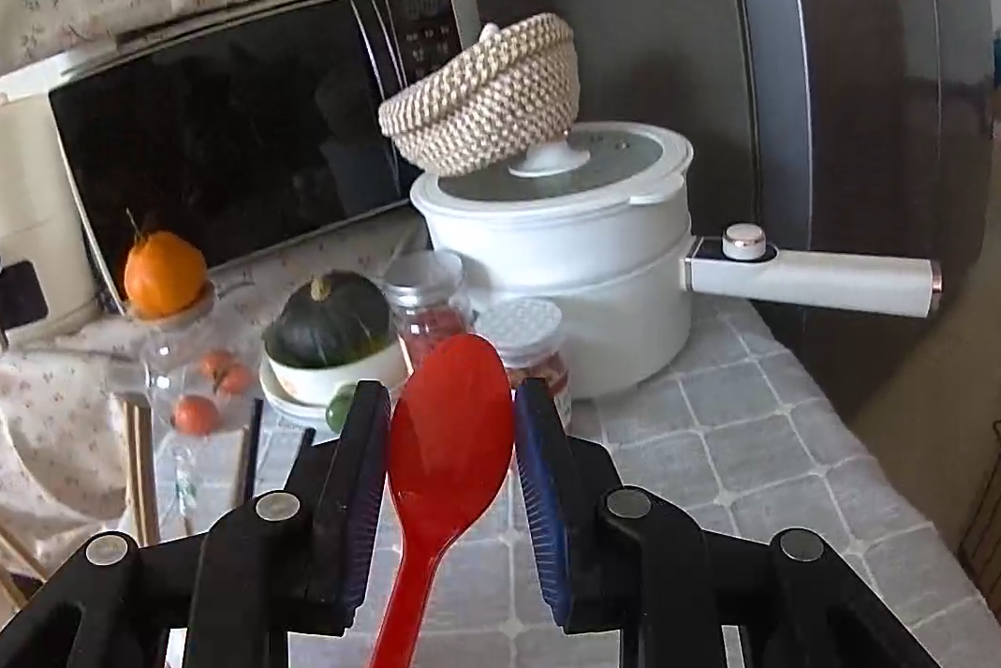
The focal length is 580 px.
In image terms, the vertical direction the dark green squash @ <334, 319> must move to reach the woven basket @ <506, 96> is up.
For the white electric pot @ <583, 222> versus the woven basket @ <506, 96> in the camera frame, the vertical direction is down.
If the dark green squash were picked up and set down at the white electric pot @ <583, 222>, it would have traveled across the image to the right.
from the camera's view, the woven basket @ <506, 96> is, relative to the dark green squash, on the right.
